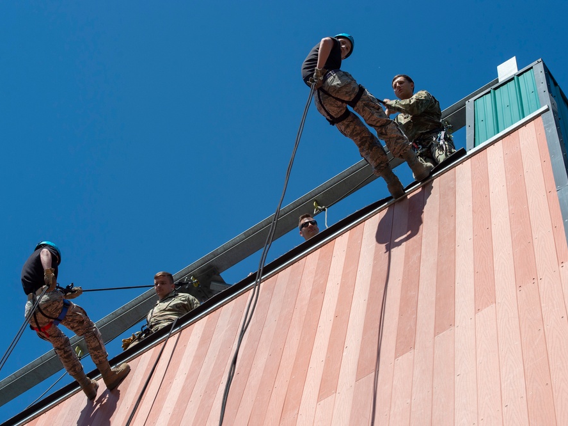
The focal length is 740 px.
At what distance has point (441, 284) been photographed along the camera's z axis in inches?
203

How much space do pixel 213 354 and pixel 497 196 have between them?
2842 millimetres

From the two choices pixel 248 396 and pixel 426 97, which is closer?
pixel 248 396

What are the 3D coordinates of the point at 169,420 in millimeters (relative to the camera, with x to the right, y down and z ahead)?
(-952, 1721, 6126)

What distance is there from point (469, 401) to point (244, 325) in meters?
1.70

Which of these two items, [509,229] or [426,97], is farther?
[426,97]

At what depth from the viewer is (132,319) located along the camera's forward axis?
39.6 ft

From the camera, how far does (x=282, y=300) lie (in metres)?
6.63

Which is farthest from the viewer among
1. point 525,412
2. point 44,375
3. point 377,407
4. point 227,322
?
point 44,375

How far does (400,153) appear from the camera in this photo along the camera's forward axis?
6.78 metres

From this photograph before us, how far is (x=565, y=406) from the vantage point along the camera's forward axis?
369cm

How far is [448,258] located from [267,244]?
1.40m

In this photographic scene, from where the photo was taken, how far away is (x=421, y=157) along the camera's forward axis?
8.01 meters

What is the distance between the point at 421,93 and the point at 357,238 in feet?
7.96

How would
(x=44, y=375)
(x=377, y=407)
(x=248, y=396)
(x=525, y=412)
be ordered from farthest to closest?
1. (x=44, y=375)
2. (x=248, y=396)
3. (x=377, y=407)
4. (x=525, y=412)

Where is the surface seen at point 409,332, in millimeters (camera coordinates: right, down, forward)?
(847, 804, 4980)

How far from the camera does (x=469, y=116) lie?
745 cm

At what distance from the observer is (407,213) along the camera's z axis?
6.39 m

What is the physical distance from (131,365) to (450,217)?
12.4 feet

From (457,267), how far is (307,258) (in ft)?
6.67

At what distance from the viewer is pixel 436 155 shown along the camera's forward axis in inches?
308

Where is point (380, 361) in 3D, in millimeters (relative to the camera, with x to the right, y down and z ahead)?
(645, 997, 4953)

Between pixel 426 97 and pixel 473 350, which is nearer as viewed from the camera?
pixel 473 350
